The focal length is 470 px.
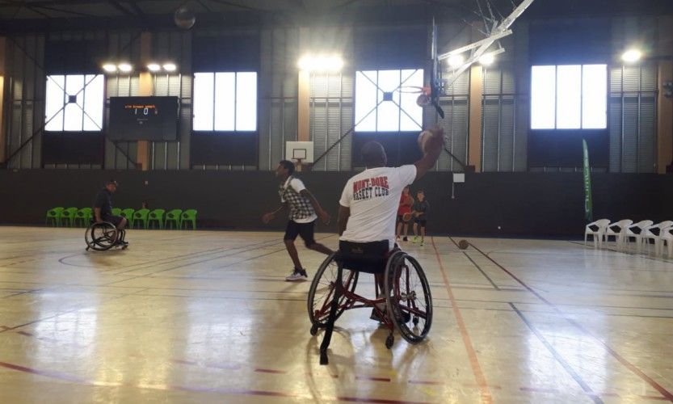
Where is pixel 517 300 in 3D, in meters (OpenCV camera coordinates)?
(2.01, 1.09, 5.22)

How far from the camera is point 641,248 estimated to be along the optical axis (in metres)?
12.6

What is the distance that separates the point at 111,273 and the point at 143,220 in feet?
48.3

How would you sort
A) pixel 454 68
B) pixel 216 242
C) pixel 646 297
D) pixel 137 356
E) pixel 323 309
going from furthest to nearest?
pixel 454 68
pixel 216 242
pixel 646 297
pixel 323 309
pixel 137 356

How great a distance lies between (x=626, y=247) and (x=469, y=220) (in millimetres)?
7023

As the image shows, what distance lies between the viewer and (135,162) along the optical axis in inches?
869

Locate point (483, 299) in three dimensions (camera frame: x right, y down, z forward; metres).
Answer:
(1.64, 1.09, 5.25)

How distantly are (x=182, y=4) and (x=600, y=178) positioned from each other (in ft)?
63.3

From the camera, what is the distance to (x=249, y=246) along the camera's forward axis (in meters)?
12.0

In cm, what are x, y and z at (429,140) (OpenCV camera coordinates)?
(72, -48, 362)

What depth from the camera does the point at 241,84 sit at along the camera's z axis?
71.0ft

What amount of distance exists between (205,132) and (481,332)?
19.6 m

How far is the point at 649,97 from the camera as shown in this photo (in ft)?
63.2

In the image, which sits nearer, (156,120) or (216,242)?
(216,242)

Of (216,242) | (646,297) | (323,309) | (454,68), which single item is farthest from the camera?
(454,68)

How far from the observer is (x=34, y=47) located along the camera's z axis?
902 inches

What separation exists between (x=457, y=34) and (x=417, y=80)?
2657 mm

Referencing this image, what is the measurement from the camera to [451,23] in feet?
67.2

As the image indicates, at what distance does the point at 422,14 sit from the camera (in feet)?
65.6

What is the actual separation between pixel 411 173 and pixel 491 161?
1783 centimetres

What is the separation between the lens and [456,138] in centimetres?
2050

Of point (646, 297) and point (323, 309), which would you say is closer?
point (323, 309)

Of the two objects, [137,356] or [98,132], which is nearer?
[137,356]
